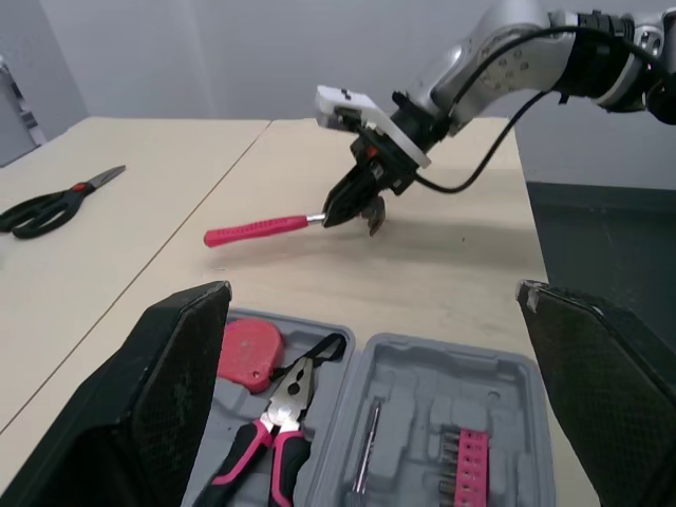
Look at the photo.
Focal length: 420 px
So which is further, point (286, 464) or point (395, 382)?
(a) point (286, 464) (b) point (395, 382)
b
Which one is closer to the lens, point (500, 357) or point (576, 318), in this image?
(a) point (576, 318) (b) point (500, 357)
a
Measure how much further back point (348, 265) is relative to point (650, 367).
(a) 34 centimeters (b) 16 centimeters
a
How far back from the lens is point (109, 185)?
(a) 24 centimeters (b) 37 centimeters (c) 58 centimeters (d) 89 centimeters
c
